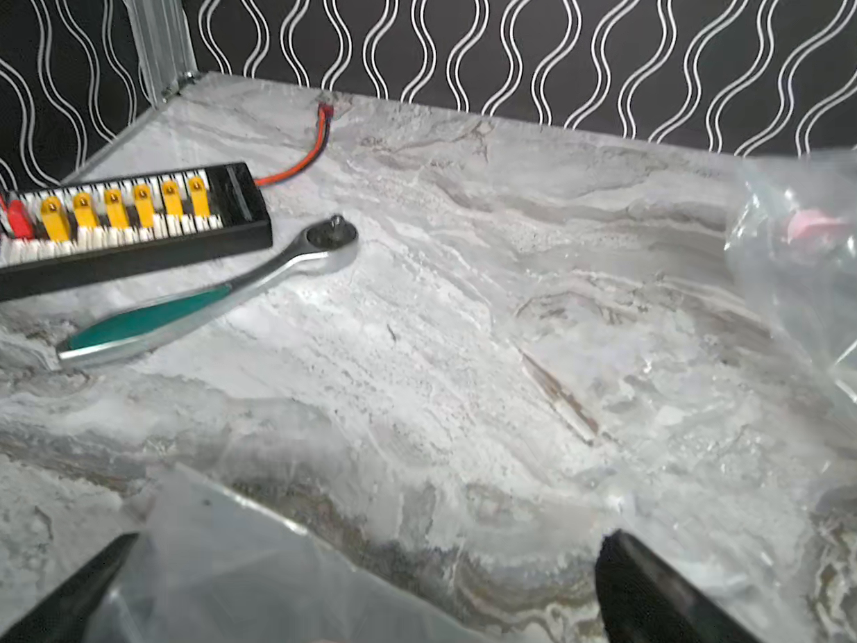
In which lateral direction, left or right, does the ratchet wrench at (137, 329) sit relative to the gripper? left
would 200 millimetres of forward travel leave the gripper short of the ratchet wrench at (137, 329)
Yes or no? no
